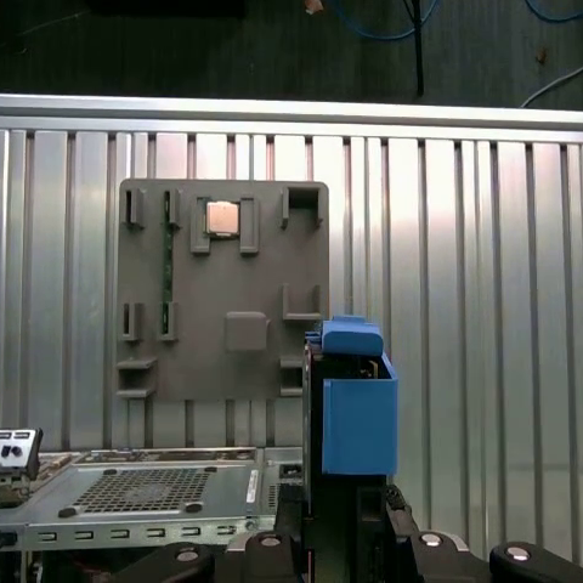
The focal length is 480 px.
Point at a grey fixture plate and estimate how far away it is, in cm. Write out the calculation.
Position in the image: (224, 258)
Opposite edges: (221, 398), (224, 181)
Size in pixels = sqrt((224 - 221)**2 + (398 - 181)**2) = 217 px
Real size ~ 21.4 cm
Distance from the camera = focal length * real size / size in pixels = 480 * 21.4 / 217 = 47.3 cm
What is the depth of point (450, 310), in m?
0.50
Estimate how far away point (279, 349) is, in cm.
47.3
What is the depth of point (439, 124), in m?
0.51
